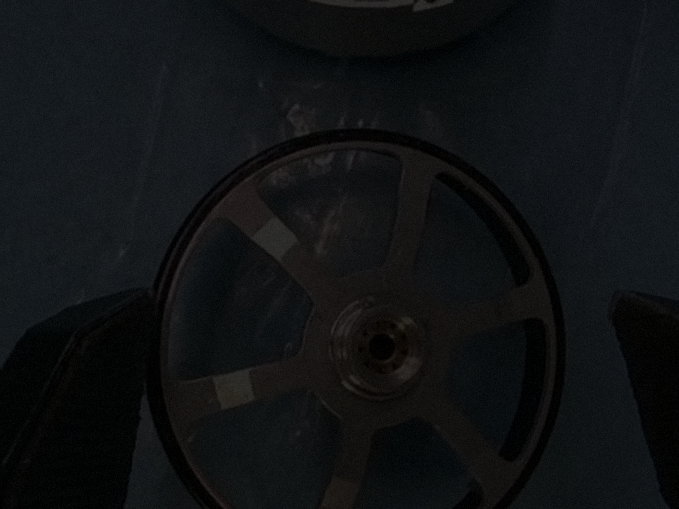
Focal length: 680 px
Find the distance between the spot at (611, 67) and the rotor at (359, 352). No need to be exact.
97 millimetres.

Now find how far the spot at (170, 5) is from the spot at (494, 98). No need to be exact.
77 millimetres.

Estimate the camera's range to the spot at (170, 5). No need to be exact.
155 millimetres.

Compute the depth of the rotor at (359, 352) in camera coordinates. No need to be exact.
104 millimetres.

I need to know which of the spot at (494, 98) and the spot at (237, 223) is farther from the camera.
The spot at (494, 98).

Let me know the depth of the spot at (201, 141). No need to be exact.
153 millimetres.

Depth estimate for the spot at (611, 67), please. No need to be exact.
155 millimetres.

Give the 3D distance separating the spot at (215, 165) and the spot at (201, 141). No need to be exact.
6 millimetres.

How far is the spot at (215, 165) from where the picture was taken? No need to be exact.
152 millimetres.

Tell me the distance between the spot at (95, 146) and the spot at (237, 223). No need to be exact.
62 millimetres.

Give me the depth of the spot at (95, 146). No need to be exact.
153 millimetres.

